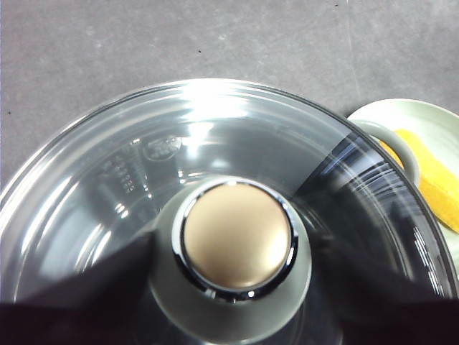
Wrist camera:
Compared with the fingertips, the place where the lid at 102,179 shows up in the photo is higher.
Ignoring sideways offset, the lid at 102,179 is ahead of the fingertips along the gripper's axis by 74 mm.
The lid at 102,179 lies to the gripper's left.
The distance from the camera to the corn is 318 mm.
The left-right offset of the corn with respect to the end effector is 198 mm right.
